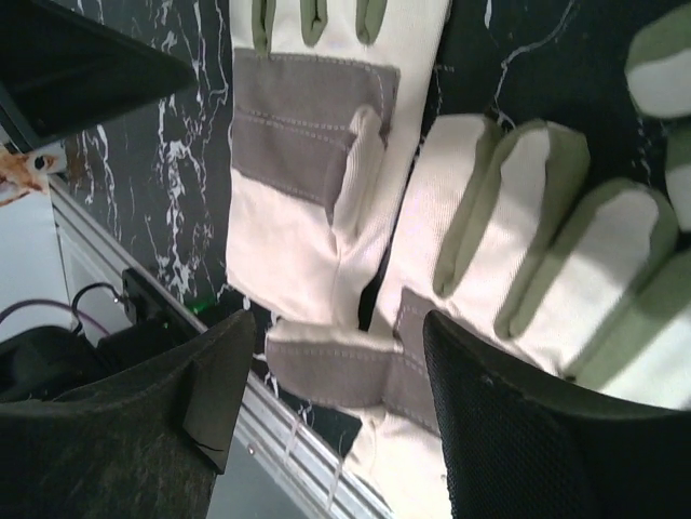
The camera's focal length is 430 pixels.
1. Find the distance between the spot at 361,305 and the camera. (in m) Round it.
approx. 0.26m
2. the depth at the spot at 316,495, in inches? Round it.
approx. 14in
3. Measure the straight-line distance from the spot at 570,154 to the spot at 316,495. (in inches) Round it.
approx. 13in
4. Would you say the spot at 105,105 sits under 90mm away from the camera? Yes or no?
no
